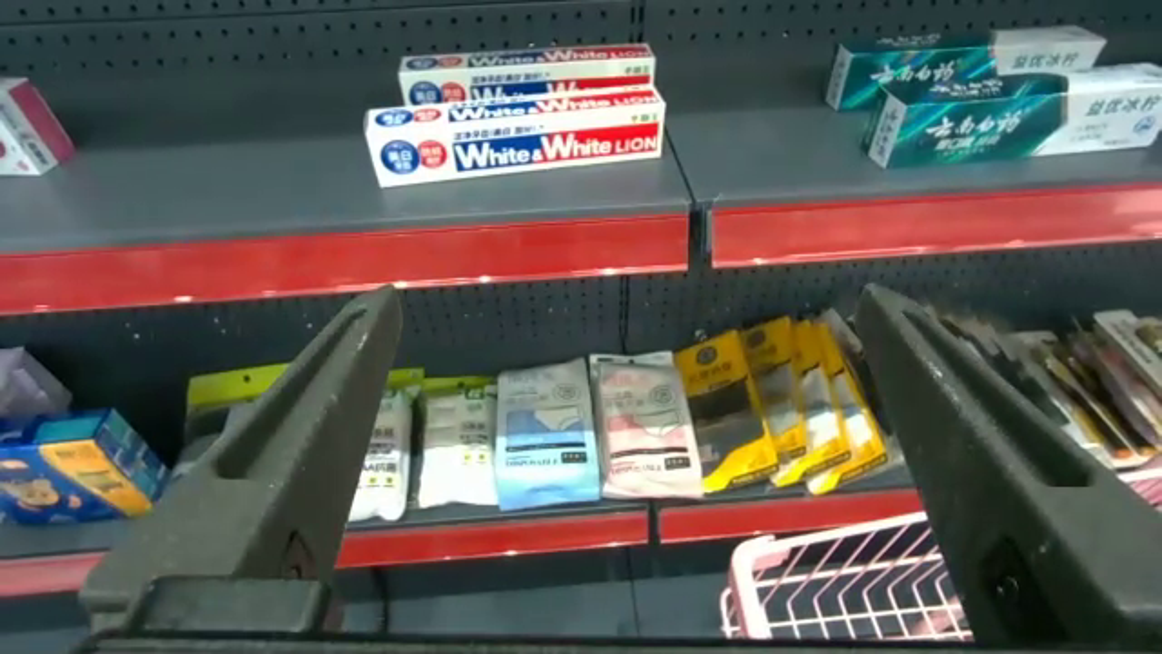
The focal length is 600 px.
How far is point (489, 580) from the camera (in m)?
1.01
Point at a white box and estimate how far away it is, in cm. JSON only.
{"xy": [33, 138], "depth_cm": 44.9}
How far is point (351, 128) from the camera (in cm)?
49.9
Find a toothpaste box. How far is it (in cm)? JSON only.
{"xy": [474, 75], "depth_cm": 47.9}
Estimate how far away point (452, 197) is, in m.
0.41
